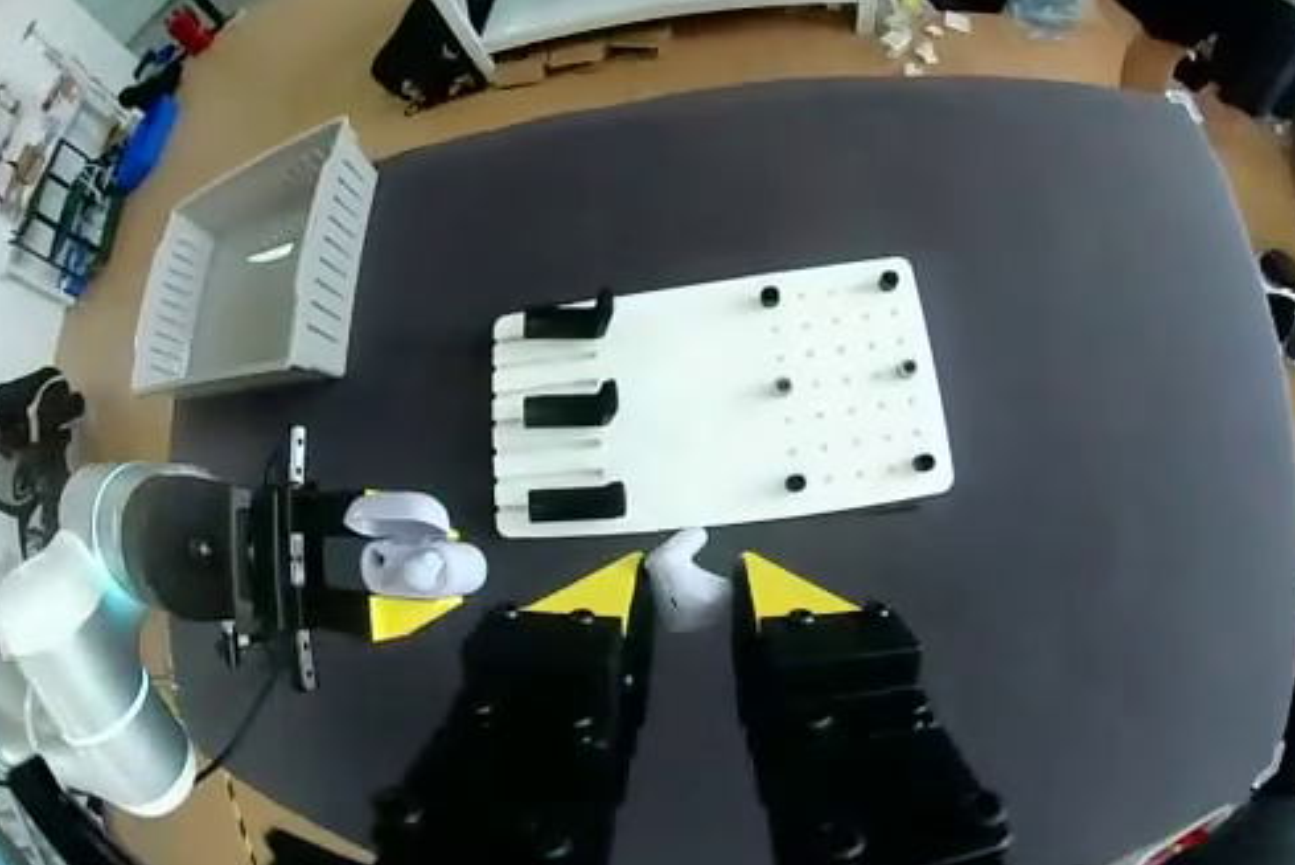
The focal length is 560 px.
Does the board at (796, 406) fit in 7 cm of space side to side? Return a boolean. False
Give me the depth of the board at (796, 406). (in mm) 346 mm.
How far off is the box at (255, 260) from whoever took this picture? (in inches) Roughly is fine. 19 in.
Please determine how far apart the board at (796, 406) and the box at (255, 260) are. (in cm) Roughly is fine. 60 cm.
